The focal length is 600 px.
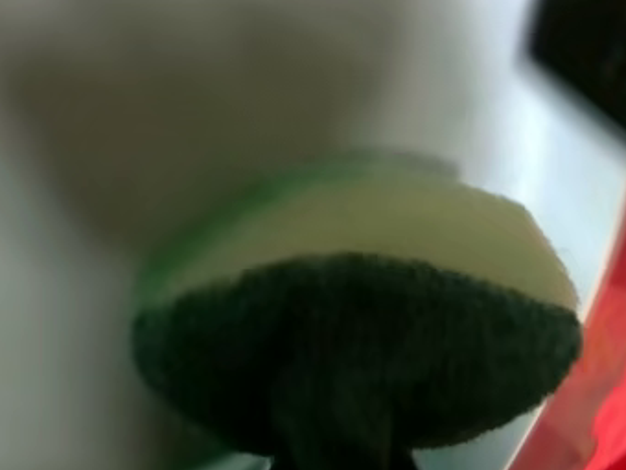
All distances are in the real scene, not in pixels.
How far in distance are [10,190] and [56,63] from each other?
15 millimetres

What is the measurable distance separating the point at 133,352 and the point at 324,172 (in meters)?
0.04

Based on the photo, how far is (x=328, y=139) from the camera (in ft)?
0.29

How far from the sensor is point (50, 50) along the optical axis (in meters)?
0.07

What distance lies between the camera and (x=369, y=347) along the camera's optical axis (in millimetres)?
74

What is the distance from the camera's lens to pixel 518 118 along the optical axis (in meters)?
0.12

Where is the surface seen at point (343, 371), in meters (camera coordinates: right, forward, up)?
(0.004, 0.075, -0.017)

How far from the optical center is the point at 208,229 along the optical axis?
79 millimetres

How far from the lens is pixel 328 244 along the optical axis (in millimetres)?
72

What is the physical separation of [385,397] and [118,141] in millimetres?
46

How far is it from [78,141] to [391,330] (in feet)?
0.14

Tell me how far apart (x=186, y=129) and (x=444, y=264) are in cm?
3.6

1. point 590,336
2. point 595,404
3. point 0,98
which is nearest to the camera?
point 0,98

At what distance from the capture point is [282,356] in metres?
0.08

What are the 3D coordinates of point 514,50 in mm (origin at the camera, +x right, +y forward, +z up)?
(37, 107, 33)

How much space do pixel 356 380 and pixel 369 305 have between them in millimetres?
10

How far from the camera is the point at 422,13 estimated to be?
0.09 m

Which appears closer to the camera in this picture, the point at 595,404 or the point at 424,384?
the point at 424,384

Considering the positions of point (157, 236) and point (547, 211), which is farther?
point (547, 211)

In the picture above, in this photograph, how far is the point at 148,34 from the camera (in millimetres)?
70

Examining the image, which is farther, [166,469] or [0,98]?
[166,469]

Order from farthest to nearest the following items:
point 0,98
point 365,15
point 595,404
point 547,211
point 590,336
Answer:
point 595,404
point 590,336
point 547,211
point 365,15
point 0,98

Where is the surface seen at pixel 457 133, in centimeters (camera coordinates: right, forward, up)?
(2.6, 10.5, 1.8)
